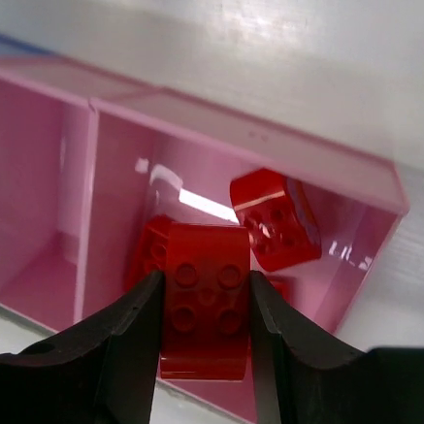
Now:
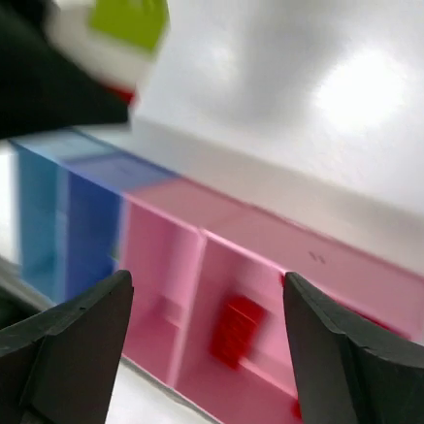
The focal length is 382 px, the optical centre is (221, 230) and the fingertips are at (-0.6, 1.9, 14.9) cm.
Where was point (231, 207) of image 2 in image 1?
[133, 88]
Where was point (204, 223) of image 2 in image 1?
[95, 94]
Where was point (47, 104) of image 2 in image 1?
out of view
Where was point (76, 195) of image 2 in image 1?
out of view
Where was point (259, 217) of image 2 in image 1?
[176, 98]
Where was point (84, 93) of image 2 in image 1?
out of view
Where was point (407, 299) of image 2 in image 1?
[382, 179]
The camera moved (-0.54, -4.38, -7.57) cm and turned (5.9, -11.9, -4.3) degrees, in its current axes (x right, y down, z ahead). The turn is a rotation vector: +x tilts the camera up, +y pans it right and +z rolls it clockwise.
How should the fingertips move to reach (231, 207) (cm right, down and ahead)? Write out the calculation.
Match in image 1: (133, 88)
Lens distortion: small
With the camera's turn undone = (133, 88) rotated by (-5.9, 11.9, 4.3) degrees = (224, 131)
Parallax in y = 131 - 207 = -76 px
Pixels from centre = 131 - 230 = -99 px
Depth = (focal length × move down - pixels from centre × move ahead) / parallax = (382 × (-4.38) - (-99) × (-7.57)) / (-76) = (-1673.16 - 749.43) / (-76) = -2422.59 / (-76) = 31.9 cm
Right of the camera = (x - centre x) × depth / focal length = (231 - 221) × 31.9 / 382 = 0.8 cm
Down from the camera = (y - centre y) × depth / focal length = (207 - 230) × 31.9 / 382 = -1.9 cm
Offset = (right, down, depth) - fingertips = (0.8, -1.9, 31.9) - (-0.6, 1.9, 14.9) = (1.4, -3.8, 17.0) cm
Would closing now pinch that exact spot? no
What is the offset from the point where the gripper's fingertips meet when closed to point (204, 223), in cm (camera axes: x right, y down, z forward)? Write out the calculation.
Match in image 1: (95, 94)
Lens distortion: small
With the camera's turn undone = (95, 94) rotated by (-5.9, 11.9, 4.3) degrees = (189, 136)
Parallax in y = 136 - 223 = -87 px
Pixels from centre = 136 - 230 = -94 px
Depth = (focal length × move down - pixels from centre × move ahead) / parallax = (382 × (-4.38) - (-94) × (-7.57)) / (-87) = (-1673.16 - 711.58) / (-87) = -2384.74 / (-87) = 27.4 cm
Right of the camera = (x - centre x) × depth / focal length = (204 - 221) × 27.4 / 382 = -1.2 cm
Down from the camera = (y - centre y) × depth / focal length = (223 - 230) × 27.4 / 382 = -0.5 cm
Offset = (right, down, depth) - fingertips = (-1.2, -0.5, 27.4) - (-0.6, 1.9, 14.9) = (-0.6, -2.4, 12.5) cm
Would closing now pinch that exact spot? no
